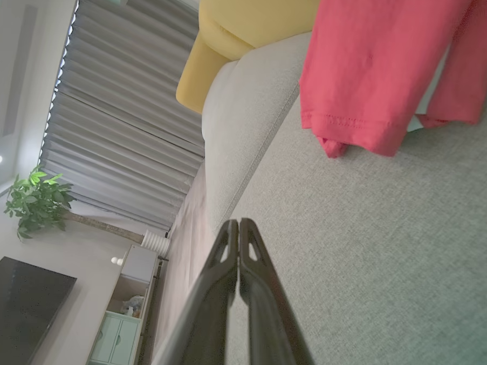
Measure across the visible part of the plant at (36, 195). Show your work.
Physical size ~ 66.7 cm
Endpoints: (31, 171), (44, 227)
Apparent size = sqrt((44 - 31)**2 + (227 - 171)**2) = 57 px
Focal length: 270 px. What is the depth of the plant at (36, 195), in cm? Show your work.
Distance from the camera = focal length * physical size / apparent size = 270 * 66.7 / 57 = 315.9 cm
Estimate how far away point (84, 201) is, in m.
3.954
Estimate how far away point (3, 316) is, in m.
2.084
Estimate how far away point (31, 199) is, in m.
2.854
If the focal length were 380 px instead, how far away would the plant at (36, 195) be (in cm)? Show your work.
Distance from the camera = focal length * physical size / apparent size = 380 * 66.7 / 57 = 444.7 cm
